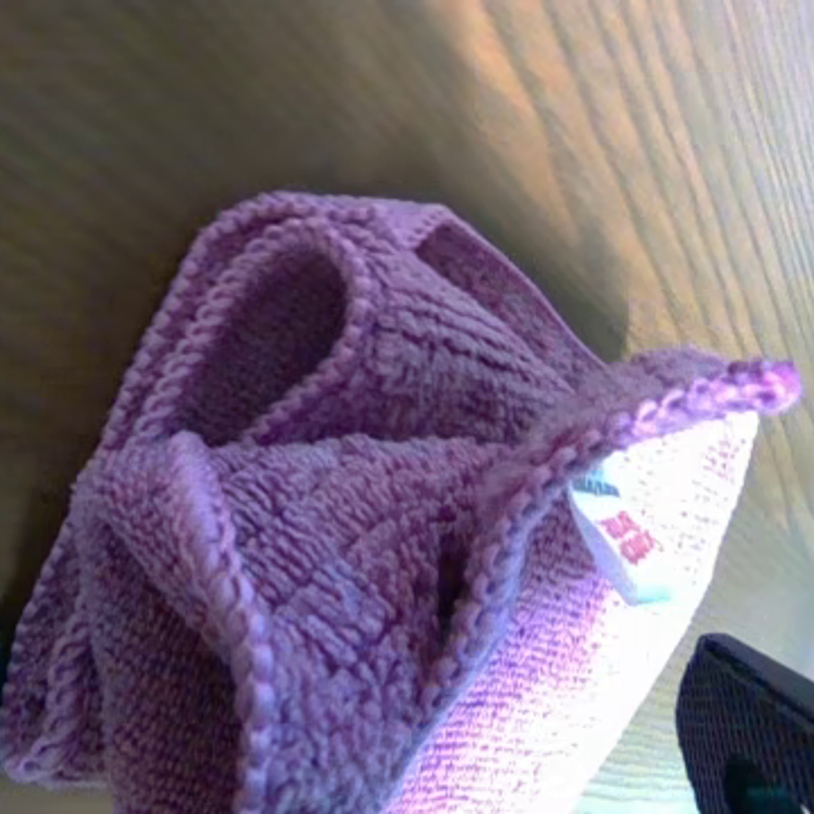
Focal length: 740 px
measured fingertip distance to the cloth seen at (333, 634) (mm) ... 30
